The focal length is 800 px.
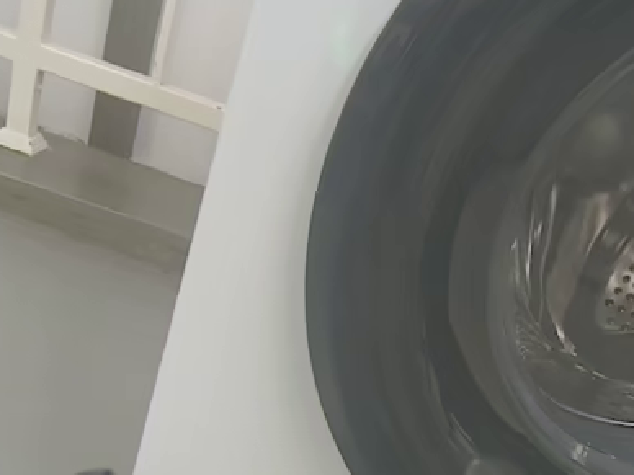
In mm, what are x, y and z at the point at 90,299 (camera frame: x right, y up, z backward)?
(-315, -89, -1125)

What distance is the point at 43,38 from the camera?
1.265m

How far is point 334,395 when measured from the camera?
0.435 metres

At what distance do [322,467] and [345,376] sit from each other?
8.4 cm

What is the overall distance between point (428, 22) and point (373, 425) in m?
0.208

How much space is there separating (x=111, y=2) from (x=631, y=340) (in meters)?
1.004

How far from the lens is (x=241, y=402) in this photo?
1.542ft

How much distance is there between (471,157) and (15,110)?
3.467 ft

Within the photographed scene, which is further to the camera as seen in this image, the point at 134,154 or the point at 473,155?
the point at 134,154

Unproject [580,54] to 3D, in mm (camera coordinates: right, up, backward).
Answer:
(123, 83, -396)

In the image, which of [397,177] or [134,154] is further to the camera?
[134,154]

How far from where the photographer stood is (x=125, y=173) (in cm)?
135.0

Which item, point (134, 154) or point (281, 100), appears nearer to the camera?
point (281, 100)

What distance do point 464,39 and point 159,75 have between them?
95.6cm

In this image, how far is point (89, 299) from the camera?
1.125 m

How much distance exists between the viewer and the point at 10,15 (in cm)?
128.4

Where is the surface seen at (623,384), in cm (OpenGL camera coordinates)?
(19.8, -9.5, -50.9)

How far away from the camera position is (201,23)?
1.274m

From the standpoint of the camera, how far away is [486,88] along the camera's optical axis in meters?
0.394

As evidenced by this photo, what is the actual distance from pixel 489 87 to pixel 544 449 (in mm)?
229

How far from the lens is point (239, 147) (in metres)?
0.425
